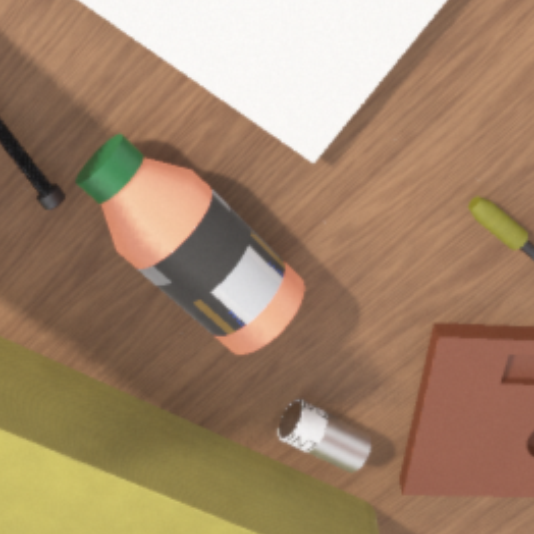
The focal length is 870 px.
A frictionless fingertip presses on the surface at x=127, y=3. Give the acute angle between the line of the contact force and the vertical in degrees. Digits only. 0
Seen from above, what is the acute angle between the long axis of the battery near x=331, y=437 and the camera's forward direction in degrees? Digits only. 53
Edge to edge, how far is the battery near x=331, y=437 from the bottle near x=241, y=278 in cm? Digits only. 7
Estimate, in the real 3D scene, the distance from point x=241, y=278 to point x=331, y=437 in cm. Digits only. 14
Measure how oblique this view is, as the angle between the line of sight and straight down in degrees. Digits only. 32
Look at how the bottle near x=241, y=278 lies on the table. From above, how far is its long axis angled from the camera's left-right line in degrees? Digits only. 49
